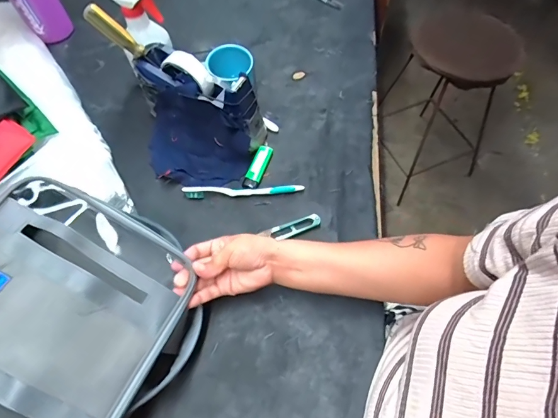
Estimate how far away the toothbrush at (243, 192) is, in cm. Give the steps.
Edges: (181, 191), (304, 189)
Real size across the line of sight: about 18.4 cm
Size in pixels = sqrt((304 - 181)^2 + (191 - 189)^2) = 123 px
Focal length: about 360 px
Depth = focal length * real size / size in pixels = 360 * 18.4 / 123 = 53.9 cm
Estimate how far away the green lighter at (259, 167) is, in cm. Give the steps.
Edges: (268, 146), (248, 188)
Real size across the line of sight: about 7.3 cm
Size in pixels = sqrt((268 - 248)^2 + (188 - 146)^2) = 47 px
Depth = focal length * real size / size in pixels = 360 * 7.3 / 47 = 55.9 cm
